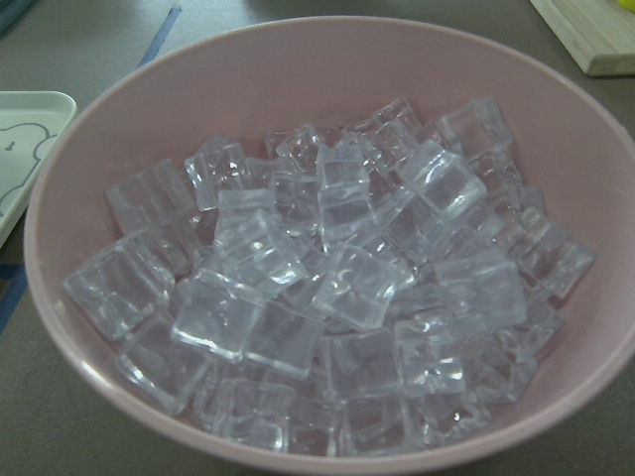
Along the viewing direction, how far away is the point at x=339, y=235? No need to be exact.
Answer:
0.19m
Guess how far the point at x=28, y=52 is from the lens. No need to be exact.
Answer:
0.41m
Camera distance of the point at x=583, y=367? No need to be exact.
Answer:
0.12m
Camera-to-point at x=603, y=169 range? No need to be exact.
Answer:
0.17m
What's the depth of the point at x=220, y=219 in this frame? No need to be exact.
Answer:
0.18m
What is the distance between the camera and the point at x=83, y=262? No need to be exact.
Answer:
0.15m
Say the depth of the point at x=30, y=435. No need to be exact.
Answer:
0.19m
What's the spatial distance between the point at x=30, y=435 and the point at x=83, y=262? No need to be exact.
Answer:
0.10m
